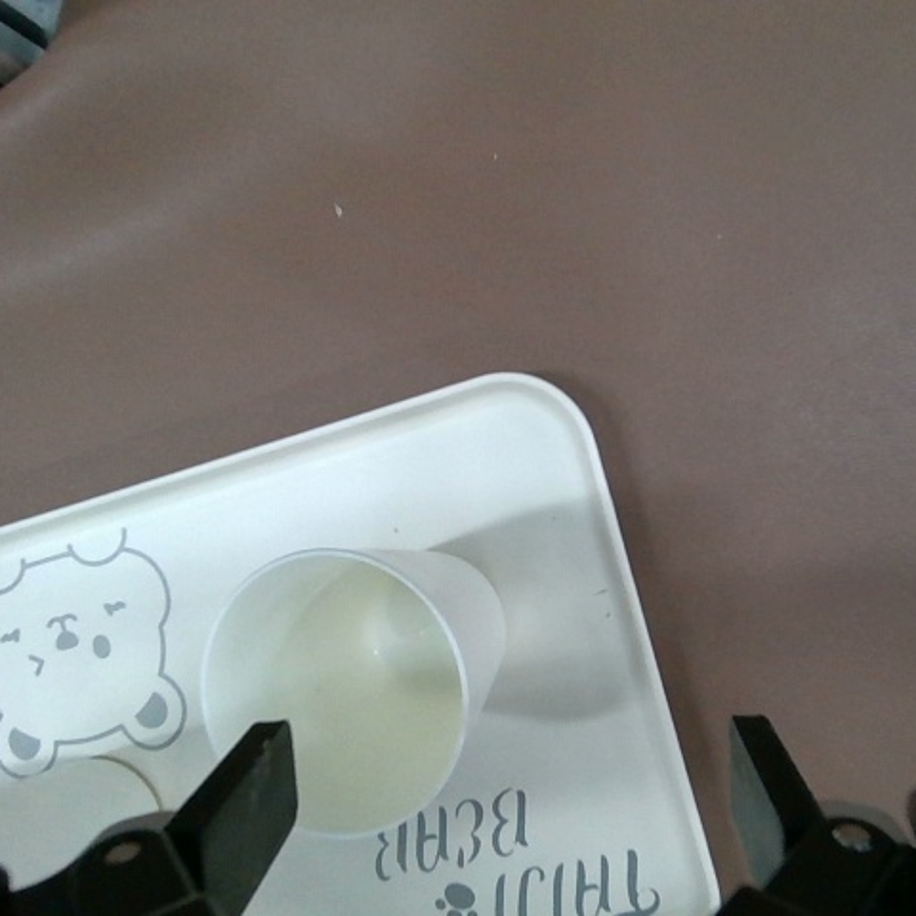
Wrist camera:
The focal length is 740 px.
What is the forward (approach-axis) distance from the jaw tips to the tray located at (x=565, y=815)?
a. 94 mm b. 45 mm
a.
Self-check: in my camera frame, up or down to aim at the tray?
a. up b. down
b.
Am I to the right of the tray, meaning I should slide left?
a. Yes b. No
b.
